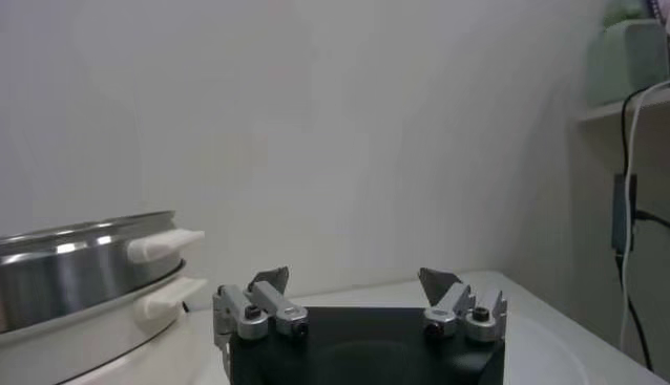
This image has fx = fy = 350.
What's nearer the camera in this picture, the steamer at x=83, y=274 or the point at x=27, y=135?
Answer: the steamer at x=83, y=274
What's nearer the camera in this picture, the point at x=248, y=227 or the point at x=95, y=351?
Answer: the point at x=95, y=351
What's nearer the camera in this picture, the point at x=404, y=29 or the point at x=118, y=251?
Answer: the point at x=118, y=251
